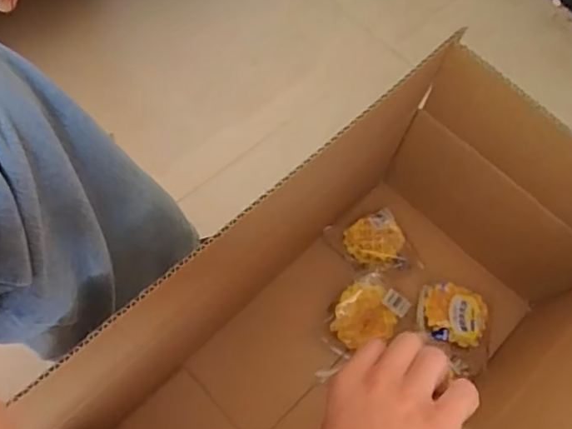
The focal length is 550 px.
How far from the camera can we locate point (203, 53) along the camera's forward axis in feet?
3.548

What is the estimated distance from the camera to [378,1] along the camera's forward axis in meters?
1.000

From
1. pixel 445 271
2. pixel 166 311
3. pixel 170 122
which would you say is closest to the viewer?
pixel 166 311

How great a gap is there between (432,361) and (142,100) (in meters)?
0.951

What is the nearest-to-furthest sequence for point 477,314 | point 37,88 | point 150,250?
point 37,88, point 150,250, point 477,314

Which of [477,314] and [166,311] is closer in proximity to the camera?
[166,311]

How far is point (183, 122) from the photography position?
3.930ft

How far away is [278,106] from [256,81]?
0.077 m

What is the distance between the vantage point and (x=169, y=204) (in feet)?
1.683

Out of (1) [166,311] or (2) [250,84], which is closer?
(1) [166,311]

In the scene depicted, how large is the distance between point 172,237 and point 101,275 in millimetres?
129

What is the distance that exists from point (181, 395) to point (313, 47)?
0.700 m

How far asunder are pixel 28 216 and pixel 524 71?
0.895 metres

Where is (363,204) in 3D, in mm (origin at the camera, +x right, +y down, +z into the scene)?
(105, -14, 752)

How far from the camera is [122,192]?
444 millimetres

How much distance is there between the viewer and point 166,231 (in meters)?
0.538

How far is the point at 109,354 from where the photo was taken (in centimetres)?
42.0

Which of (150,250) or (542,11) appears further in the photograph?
(542,11)

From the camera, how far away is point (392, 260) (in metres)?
0.707

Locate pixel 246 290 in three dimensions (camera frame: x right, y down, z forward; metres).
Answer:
(-0.045, 0.086, 0.631)

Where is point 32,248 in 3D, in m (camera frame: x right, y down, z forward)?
(-0.147, 0.020, 0.314)

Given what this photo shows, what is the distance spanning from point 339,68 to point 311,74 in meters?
0.056

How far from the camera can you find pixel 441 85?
0.575 metres
